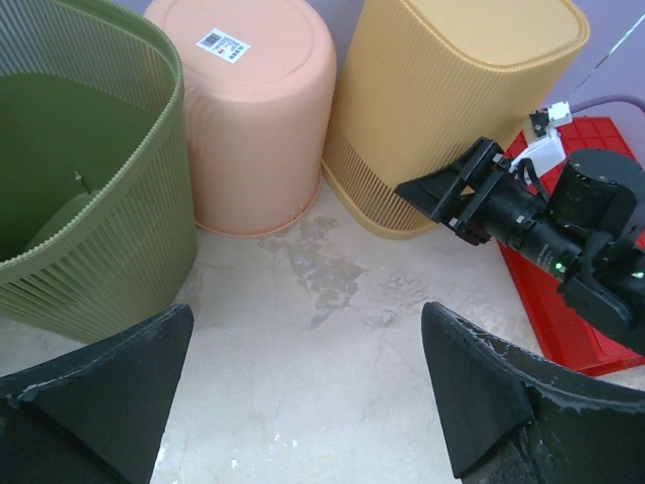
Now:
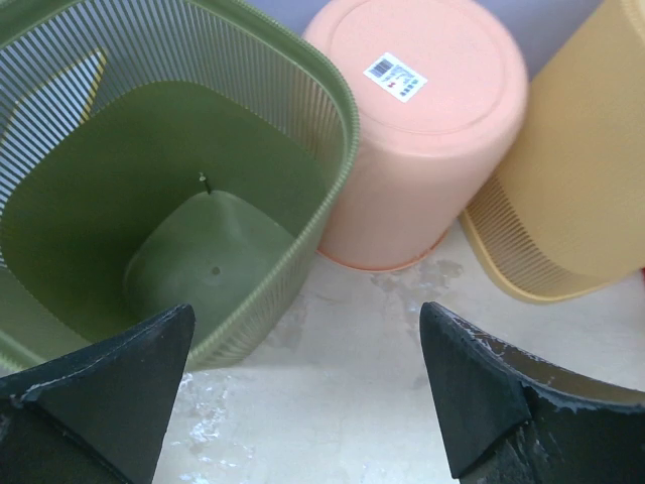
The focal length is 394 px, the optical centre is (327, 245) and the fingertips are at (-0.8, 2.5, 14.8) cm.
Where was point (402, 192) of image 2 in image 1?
[249, 137]
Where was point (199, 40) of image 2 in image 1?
[38, 28]
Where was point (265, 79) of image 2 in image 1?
[107, 54]
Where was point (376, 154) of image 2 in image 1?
[215, 104]
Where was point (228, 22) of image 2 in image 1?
[60, 5]
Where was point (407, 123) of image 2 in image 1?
[238, 77]
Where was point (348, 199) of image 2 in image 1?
[206, 156]
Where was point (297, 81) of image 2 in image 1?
[133, 48]
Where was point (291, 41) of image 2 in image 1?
[119, 13]
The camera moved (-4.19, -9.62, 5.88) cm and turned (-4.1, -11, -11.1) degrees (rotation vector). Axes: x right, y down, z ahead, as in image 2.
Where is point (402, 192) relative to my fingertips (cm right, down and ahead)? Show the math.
In image 1: (249, 137)
Lens distortion: small
Without the rotation = (249, 137) rotated by (4.1, 11, 11.1) degrees = (349, 102)
Parallax in y = 102 - 192 = -90 px
Pixels from centre = 102 - 245 = -143 px
Depth = (focal length * move down - pixels from centre * move ahead) / parallax = (394 * (-9.62) - (-143) * 5.88) / (-90) = (-3790.28 - (-840.84)) / (-90) = -2949.44 / (-90) = 32.8 cm
Right of the camera = (x - centre x) * depth / focal length = (402 - 327) * 32.8 / 394 = 6.2 cm
Down from the camera = (y - centre y) * depth / focal length = (192 - 245) * 32.8 / 394 = -4.4 cm
Offset = (right, down, depth) - fingertips = (6.2, -4.4, 32.8) - (-0.8, 2.5, 14.8) = (7.0, -6.9, 18.0) cm
Between the fingers? no
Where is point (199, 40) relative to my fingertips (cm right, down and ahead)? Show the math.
In image 1: (38, 28)
Lens distortion: small
Without the rotation = (38, 28) rotated by (4.1, 11, 11.1) degrees = (176, -28)
Parallax in y = -28 - 40 = -68 px
Pixels from centre = -28 - 245 = -273 px
Depth = (focal length * move down - pixels from centre * move ahead) / parallax = (394 * (-9.62) - (-273) * 5.88) / (-68) = (-3790.28 - (-1605.24)) / (-68) = -2185.04 / (-68) = 32.1 cm
Right of the camera: about -10.6 cm
Down from the camera: about -16.9 cm
Offset = (right, down, depth) - fingertips = (-10.6, -16.9, 32.1) - (-0.8, 2.5, 14.8) = (-9.8, -19.4, 17.3) cm
Between the fingers? no
